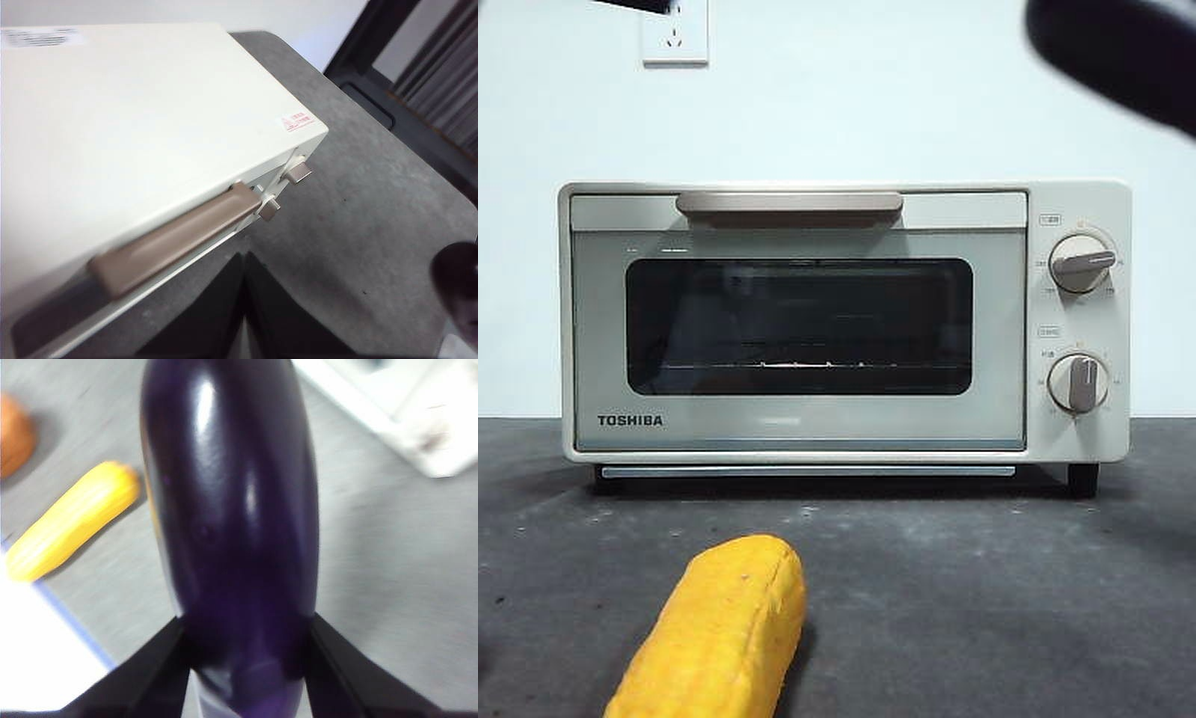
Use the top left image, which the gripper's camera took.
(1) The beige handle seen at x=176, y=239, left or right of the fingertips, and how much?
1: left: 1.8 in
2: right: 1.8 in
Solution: 1: left: 1.8 in
